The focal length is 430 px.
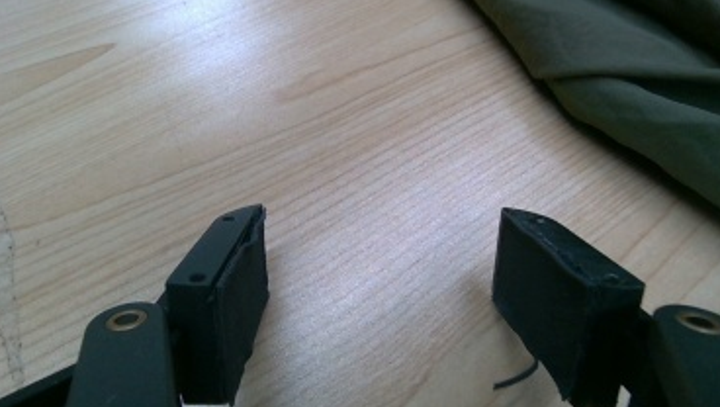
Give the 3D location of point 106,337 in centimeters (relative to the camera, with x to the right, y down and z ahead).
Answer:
(-3.7, 2.0, 6.0)

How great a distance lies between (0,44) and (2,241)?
8.1 cm

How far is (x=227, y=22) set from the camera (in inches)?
6.12

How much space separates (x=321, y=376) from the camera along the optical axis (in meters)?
0.098

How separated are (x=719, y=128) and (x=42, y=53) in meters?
0.207

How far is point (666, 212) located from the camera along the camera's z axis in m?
0.127

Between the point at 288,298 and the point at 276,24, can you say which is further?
the point at 276,24

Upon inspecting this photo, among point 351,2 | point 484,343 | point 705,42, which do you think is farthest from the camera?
point 351,2

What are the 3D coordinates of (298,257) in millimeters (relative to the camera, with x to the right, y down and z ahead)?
(-16, 14, 112)

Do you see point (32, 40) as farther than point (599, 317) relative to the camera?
Yes

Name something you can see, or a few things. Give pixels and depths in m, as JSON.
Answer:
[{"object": "garment", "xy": [674, 89], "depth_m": 0.123}]

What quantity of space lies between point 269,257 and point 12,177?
0.261 ft

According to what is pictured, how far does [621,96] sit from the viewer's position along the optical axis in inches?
4.84

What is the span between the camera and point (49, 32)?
14.8cm

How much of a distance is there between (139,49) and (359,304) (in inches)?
4.61

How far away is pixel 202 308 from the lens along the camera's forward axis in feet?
0.212

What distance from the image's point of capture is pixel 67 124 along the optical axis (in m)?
0.129

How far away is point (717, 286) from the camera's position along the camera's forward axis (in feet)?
0.382
